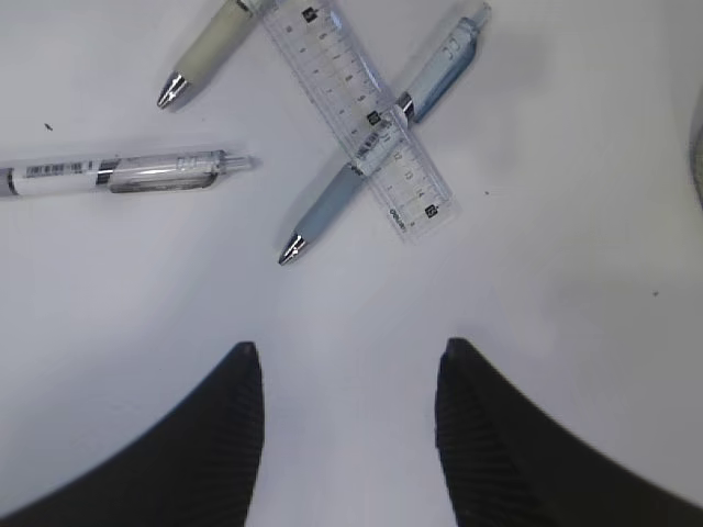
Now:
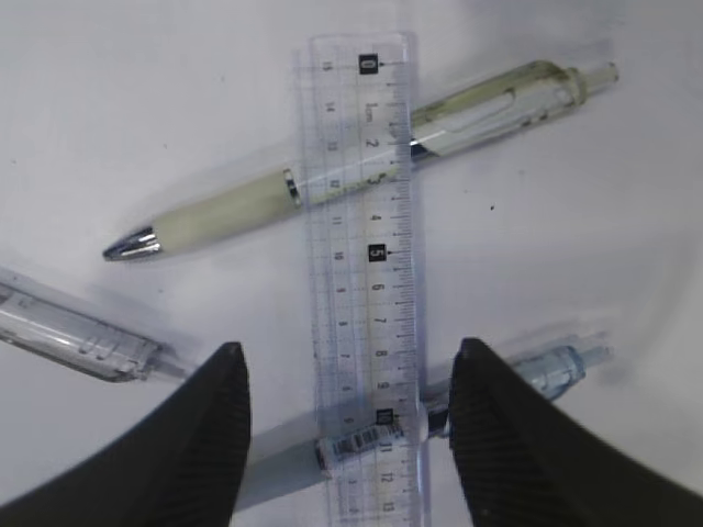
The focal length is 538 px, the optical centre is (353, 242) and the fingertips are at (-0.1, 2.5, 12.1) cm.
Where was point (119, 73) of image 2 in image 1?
out of view
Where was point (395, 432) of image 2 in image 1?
[386, 125]
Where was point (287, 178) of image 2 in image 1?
out of view
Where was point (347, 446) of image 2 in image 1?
[363, 150]
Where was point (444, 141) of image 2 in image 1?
out of view
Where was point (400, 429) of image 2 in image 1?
[388, 122]
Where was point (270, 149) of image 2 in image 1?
out of view
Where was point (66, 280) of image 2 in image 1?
[146, 139]
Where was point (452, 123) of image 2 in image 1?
out of view
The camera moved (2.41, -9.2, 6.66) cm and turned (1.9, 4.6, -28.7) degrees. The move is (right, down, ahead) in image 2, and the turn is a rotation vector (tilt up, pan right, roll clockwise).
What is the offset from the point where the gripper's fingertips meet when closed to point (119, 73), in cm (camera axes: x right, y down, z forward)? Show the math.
In image 1: out of view, so can't triangulate
Estimated depth ≈ 14.6 cm
Right of the camera = (x - centre x) · depth / focal length = (119 - 353) · 14.6 / 538 = -6.4 cm
Down from the camera = (y - centre y) · depth / focal length = (73 - 242) · 14.6 / 538 = -4.6 cm
Offset = (right, down, depth) - fingertips = (-6.4, -4.6, 14.6) - (-0.1, 2.5, 12.1) = (-6.3, -7.1, 2.5) cm
Would closing now pinch that exact spot? no
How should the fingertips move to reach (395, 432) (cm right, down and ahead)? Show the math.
In image 1: (386, 125)
Lens distortion: small
Corrected for the turn = (386, 125) rotated by (-1.9, -4.6, 28.7) degrees = (392, 163)
Shift in y = 163 - 432 = -269 px
Pixels from centre = 163 - 242 = -79 px
Depth = (focal length · move down - pixels from centre · move ahead) / shift = (538 · (-9.2) - (-79) · 6.66) / (-269) = (-4949.6 - (-526.14)) / (-269) = -4423.46 / (-269) = 16.4 cm
Right of the camera = (x - centre x) · depth / focal length = (395 - 353) · 16.4 / 538 = 1.3 cm
Down from the camera = (y - centre y) · depth / focal length = (432 - 242) · 16.4 / 538 = 5.8 cm
Offset = (right, down, depth) - fingertips = (1.3, 5.8, 16.4) - (-0.1, 2.5, 12.1) = (1.4, 3.3, 4.3) cm
Would closing now pinch that exact spot? no
